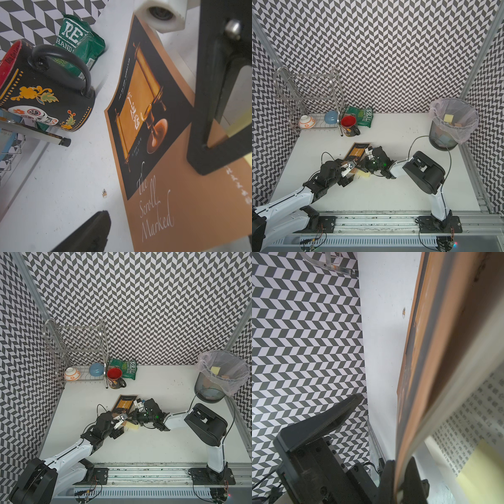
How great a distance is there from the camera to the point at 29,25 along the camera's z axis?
1.384 feet

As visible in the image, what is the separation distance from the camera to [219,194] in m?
0.067

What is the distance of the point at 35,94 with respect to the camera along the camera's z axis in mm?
261

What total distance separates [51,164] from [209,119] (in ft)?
1.235

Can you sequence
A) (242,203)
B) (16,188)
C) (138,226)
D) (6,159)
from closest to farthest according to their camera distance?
(242,203), (138,226), (16,188), (6,159)

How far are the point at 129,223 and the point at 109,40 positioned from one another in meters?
0.355

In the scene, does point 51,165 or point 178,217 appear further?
point 51,165

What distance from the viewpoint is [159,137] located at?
0.390 ft

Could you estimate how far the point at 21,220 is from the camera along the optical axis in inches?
15.42

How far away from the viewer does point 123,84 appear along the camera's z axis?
206 millimetres

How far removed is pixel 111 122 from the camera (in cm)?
24.1

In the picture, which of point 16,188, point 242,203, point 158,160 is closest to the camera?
point 242,203

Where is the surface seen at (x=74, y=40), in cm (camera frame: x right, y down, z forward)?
(-11.8, -19.3, 39.4)

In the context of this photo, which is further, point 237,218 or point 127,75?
point 127,75

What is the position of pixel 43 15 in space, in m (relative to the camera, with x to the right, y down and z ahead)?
(-0.191, -0.254, 0.421)

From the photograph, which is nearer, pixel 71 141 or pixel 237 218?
pixel 237 218

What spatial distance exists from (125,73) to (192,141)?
0.149 meters

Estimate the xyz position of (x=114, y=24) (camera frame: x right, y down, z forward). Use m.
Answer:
(-0.023, -0.229, 0.368)

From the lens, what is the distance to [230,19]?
0.046 metres

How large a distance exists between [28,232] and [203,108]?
0.437 meters

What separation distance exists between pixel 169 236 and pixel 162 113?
3.55 inches

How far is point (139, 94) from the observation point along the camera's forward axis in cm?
16.1

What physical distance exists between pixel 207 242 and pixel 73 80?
290 mm
